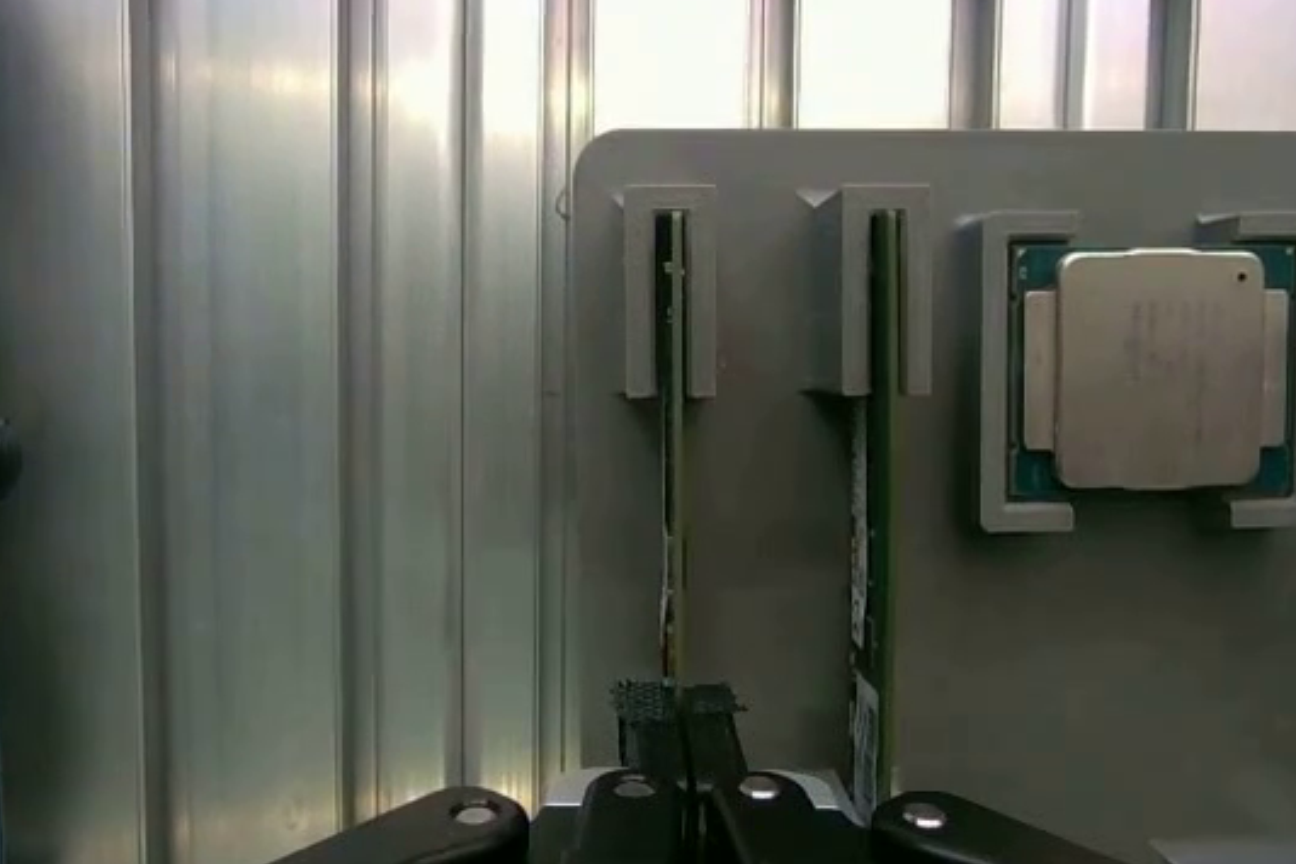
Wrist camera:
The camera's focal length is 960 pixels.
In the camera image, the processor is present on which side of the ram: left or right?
right

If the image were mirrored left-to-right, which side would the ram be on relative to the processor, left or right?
right

